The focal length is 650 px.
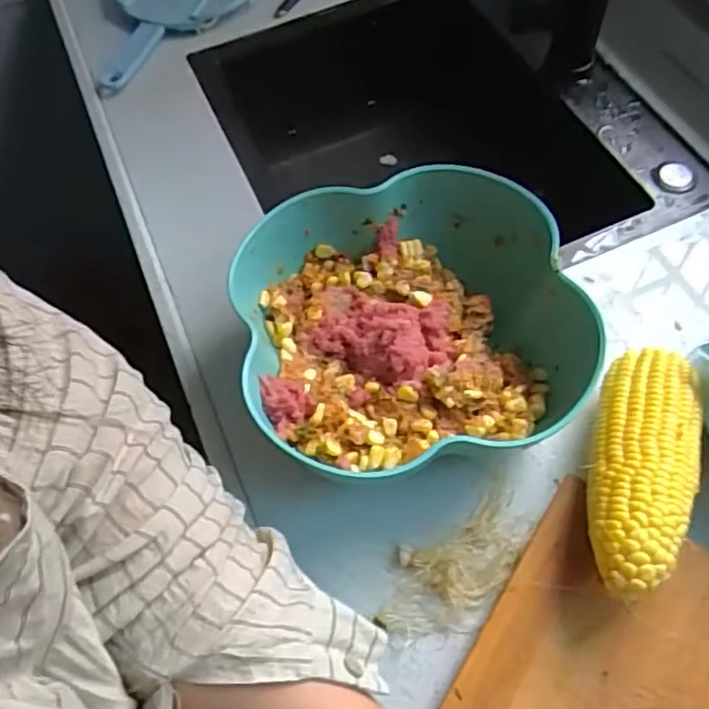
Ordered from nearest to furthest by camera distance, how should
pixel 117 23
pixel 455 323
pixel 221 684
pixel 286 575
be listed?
1. pixel 221 684
2. pixel 286 575
3. pixel 455 323
4. pixel 117 23

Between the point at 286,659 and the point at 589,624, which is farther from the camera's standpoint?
the point at 589,624

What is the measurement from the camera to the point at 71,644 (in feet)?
0.823

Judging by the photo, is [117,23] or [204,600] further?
[117,23]

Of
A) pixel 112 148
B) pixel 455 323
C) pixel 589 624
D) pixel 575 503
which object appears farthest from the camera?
pixel 112 148

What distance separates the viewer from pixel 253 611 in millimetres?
305

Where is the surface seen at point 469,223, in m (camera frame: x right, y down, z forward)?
(0.095, -0.108, 0.539)

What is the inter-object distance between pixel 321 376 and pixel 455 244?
172 mm

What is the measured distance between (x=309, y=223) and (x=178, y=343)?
149 mm

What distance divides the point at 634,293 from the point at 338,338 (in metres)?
0.262

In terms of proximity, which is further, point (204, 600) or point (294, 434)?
point (294, 434)

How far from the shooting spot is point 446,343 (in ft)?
1.631

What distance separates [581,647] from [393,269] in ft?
0.987

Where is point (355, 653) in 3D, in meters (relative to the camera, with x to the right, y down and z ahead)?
(0.001, 0.154, 0.336)

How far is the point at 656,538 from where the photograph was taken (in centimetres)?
37.7

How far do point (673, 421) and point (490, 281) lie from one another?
0.198 meters

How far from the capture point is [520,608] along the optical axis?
415 mm

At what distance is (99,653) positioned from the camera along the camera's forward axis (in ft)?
0.867

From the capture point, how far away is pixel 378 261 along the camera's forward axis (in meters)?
0.535

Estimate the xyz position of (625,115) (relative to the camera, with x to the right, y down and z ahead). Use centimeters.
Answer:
(28.0, -24.7, 67.6)

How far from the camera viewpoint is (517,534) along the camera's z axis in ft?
1.487

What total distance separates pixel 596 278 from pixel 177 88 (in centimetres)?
48.6

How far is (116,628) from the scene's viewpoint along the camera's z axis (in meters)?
0.276
